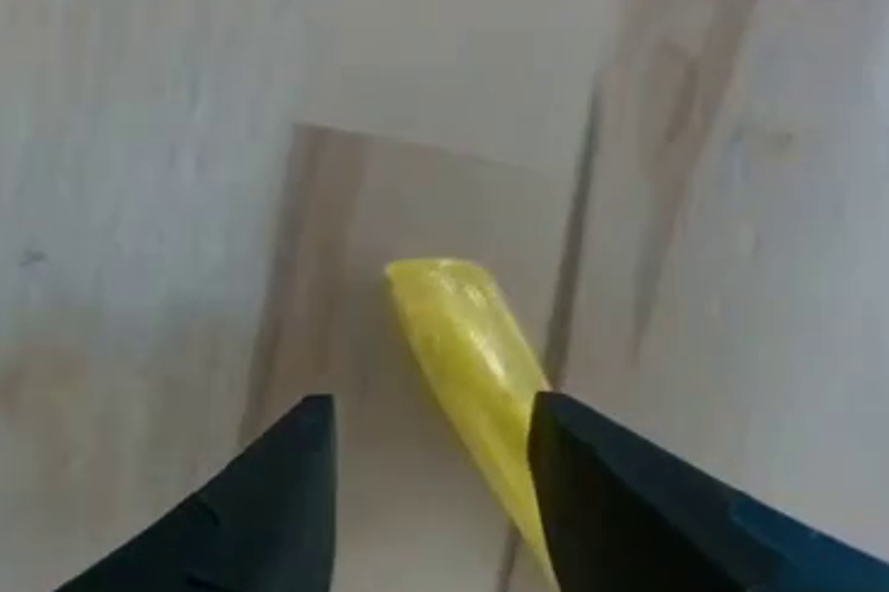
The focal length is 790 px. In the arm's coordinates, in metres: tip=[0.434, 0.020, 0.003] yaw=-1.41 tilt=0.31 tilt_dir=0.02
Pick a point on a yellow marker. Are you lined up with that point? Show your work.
Yellow marker: at (472, 351)
Where the gripper would land: (440, 417)
Error right in the picture ≈ 0.004 m
Error up in the picture ≈ 0.011 m
Picture right, in the arm's axes = (cos(yaw), sin(yaw)) = (cos(-1.41), sin(-1.41)) = (0.160, -0.987)
Picture up, in the arm's axes = (-sin(yaw), cos(yaw)) = (0.987, 0.160)
Move = error right · picture right + error up · picture up = 0.004 · (0.160, -0.987) + 0.011 · (0.987, 0.160) = (0.011, -0.002) m
Target = tip + move = (0.434, 0.020) + (0.011, -0.002) = (0.445, 0.018) m
Distance to move = √(0.011² + (-0.002)²) = 0.011 m
Lined up (within 0.02 m)? 0.011 < 0.02, so yes
